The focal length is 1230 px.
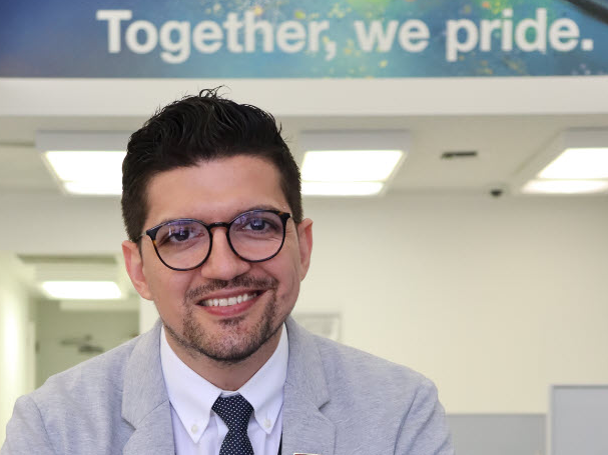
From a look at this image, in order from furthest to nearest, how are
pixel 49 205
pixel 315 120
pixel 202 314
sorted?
pixel 49 205 > pixel 315 120 > pixel 202 314

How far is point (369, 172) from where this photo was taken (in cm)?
696

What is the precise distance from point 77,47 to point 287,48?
1.12m

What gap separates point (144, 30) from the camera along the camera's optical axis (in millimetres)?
6449

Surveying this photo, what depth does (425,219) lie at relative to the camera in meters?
8.58

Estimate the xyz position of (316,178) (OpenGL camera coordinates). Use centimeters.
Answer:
(7, 28, -712)

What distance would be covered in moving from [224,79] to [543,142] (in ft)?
5.91

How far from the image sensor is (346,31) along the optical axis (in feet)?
21.2

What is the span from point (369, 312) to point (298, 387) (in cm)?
649

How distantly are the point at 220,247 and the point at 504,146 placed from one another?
5.23 m

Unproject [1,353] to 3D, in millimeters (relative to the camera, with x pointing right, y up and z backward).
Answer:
(-2259, -943, -9088)

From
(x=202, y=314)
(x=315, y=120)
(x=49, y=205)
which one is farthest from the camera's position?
(x=49, y=205)

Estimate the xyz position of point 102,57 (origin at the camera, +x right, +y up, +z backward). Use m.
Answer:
(-1.06, 0.90, -6.44)

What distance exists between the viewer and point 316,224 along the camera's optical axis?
830 centimetres

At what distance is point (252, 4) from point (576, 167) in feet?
6.77

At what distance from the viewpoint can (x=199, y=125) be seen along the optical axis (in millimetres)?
1911

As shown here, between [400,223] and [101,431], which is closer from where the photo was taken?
[101,431]

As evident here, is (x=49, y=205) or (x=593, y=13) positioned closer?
(x=593, y=13)

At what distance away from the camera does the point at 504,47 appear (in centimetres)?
653

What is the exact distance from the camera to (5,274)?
9.02 metres

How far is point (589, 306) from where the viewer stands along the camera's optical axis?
28.1 ft

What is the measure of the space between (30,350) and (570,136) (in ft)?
21.8

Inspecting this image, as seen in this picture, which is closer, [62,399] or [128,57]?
[62,399]
